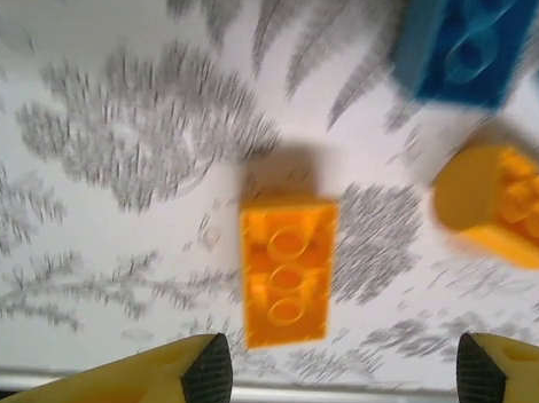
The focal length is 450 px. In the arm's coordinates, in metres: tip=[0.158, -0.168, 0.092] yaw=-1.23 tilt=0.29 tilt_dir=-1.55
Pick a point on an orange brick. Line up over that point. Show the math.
Orange brick: pixel (288, 273)
Going straight down, the gripper lands at: (291, 206)
Gap right in the image: about -0.003 m
Gap up in the image: about -0.027 m
Image right, in the arm's axes = (cos(yaw), sin(yaw)) = (cos(-1.23), sin(-1.23)) = (0.334, -0.942)
Image up, in the arm's axes = (-sin(yaw), cos(yaw)) = (0.942, 0.334)
Move = gap right * image right + gap up * image up = -0.003 * (0.334, -0.942) + (-0.027) * (0.942, 0.334) = (-0.026, -0.006) m
Goal = tip + move = (0.158, -0.168) + (-0.026, -0.006) = (0.132, -0.174) m
Length of the move = sqrt((-0.026)^2 + (-0.006)^2) = 0.027 m
Lined up to begin with (within 0.02 m)? 0.027 >= 0.02, so no
